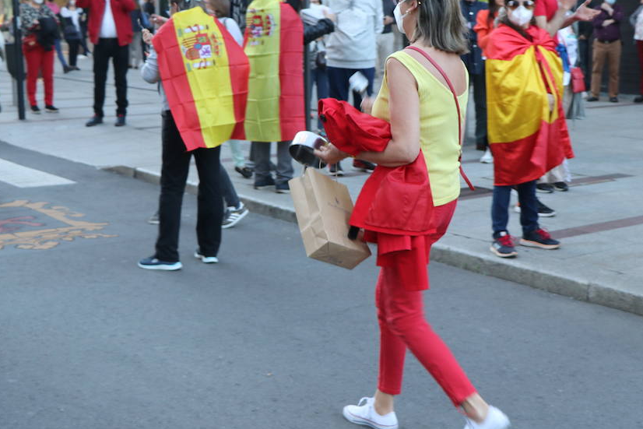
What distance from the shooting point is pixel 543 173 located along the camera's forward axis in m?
6.59

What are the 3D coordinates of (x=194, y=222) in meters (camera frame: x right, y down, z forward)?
(-1.03, 0.06, 8.37)

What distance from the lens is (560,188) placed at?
8.80 metres

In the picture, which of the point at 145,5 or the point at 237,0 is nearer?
the point at 237,0

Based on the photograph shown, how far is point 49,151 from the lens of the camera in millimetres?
12207

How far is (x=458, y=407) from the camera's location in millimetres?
3771

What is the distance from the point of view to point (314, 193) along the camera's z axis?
152 inches

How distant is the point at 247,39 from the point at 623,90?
374 inches

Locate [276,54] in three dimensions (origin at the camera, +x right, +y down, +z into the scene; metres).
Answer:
(-0.39, -1.39, 8.87)

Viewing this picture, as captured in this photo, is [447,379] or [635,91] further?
[635,91]

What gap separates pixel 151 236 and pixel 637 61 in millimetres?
10800

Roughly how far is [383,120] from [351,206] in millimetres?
406

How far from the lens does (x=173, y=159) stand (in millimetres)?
6793

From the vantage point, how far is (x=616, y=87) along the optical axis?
51.9ft

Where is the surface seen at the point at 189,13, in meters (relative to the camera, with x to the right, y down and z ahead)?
(-0.87, -1.33, 6.78)

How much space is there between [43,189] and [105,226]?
6.42ft

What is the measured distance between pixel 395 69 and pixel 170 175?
11.2 feet

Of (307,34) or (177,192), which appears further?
(307,34)

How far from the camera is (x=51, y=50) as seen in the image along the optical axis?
1555 cm

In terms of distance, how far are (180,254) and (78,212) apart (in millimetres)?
1835

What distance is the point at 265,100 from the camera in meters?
8.92

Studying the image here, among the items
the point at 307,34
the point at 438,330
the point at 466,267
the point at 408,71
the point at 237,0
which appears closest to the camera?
the point at 408,71

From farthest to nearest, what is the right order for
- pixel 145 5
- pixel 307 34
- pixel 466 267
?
1. pixel 145 5
2. pixel 307 34
3. pixel 466 267
